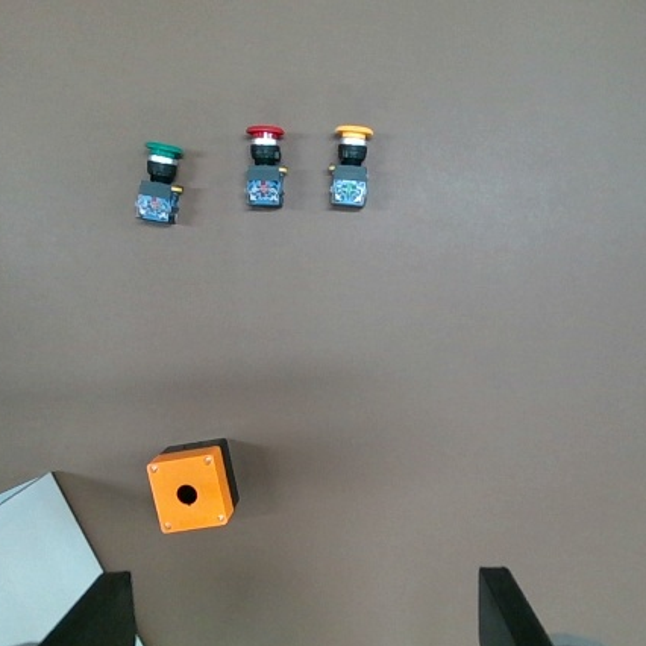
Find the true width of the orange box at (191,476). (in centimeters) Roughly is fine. 8
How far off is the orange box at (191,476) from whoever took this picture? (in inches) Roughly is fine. 24
